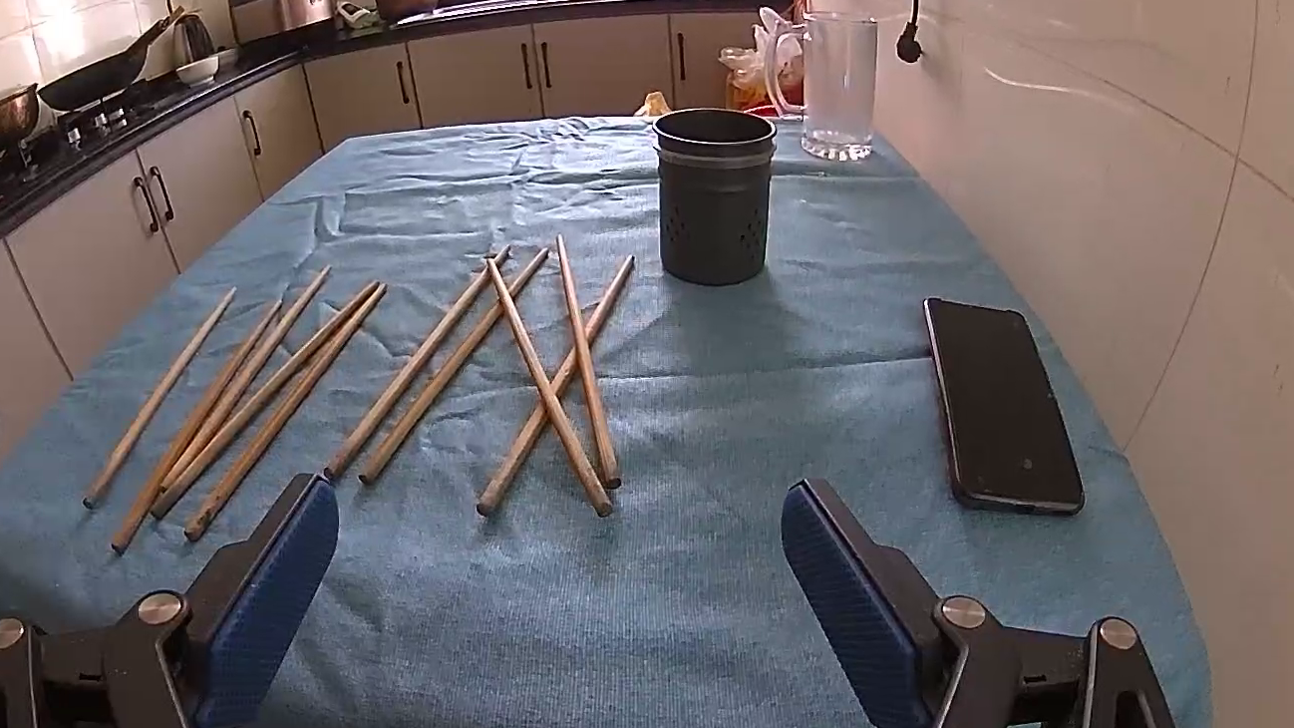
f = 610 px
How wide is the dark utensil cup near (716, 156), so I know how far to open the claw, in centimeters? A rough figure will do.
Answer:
7 centimeters
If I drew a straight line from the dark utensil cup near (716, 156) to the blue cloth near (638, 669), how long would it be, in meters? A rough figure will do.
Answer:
0.28 meters
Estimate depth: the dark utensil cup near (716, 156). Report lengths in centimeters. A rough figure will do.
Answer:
35 centimeters
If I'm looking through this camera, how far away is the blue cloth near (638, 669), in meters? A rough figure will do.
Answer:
0.19 meters
